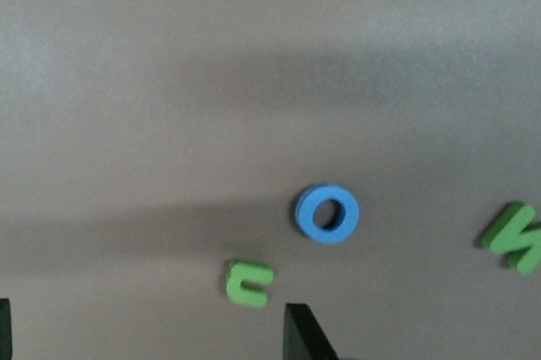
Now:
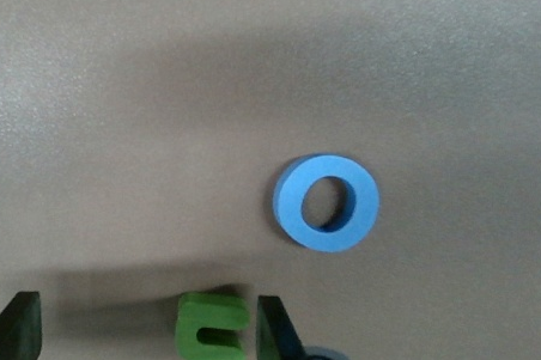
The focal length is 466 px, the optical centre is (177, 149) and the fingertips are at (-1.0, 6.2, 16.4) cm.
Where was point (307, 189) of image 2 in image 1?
[318, 205]
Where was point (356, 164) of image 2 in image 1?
[348, 192]
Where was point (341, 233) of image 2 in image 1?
[335, 232]
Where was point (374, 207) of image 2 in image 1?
[356, 219]
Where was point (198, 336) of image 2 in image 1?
[240, 286]
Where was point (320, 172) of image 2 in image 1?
[327, 196]
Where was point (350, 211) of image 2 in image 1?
[341, 220]
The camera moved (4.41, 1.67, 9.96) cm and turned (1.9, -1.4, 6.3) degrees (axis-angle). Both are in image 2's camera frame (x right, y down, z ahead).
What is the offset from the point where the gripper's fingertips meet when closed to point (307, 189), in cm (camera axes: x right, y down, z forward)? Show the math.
In image 1: (318, 205)
Lens distortion: small
With the camera's turn undone = (318, 205) rotated by (-1.9, 1.4, -6.3) degrees = (337, 205)
Parallax in x = 337 - 307 = 30 px
Pixels from centre = 337 - 177 = 160 px
Depth = (focal length * move right - pixels from centre * move ahead) / parallax = (466 * 4.41 - 160 * 9.96) / 30 = (2055.06 - 1593.6) / 30 = 461.46 / 30 = 15.4 cm
Right of the camera = (x - centre x) * depth / focal length = (307 - 177) * 15.4 / 466 = 4.3 cm
Down from the camera = (y - centre y) * depth / focal length = (189 - 149) * 15.4 / 466 = 1.3 cm
Offset = (right, down, depth) - fingertips = (4.3, 1.3, 15.4) - (-1.0, 6.2, 16.4) = (5.3, -4.9, -1.0) cm
Between the fingers? no
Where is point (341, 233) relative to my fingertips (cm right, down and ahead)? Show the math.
In image 1: (335, 232)
Lens distortion: small
With the camera's turn undone = (335, 232) rotated by (-1.9, 1.4, -6.3) degrees = (358, 230)
Parallax in x = 358 - 341 = 17 px
Pixels from centre = 358 - 177 = 181 px
Depth = (focal length * move right - pixels from centre * move ahead) / parallax = (466 * 4.41 - 181 * 9.96) / 17 = (2055.06 - 1802.76) / 17 = 252.3 / 17 = 14.8 cm
Right of the camera = (x - centre x) * depth / focal length = (341 - 177) * 14.8 / 466 = 5.2 cm
Down from the camera = (y - centre y) * depth / focal length = (233 - 149) * 14.8 / 466 = 2.7 cm
Offset = (right, down, depth) - fingertips = (5.2, 2.7, 14.8) - (-1.0, 6.2, 16.4) = (6.2, -3.5, -1.6) cm
Between the fingers? no
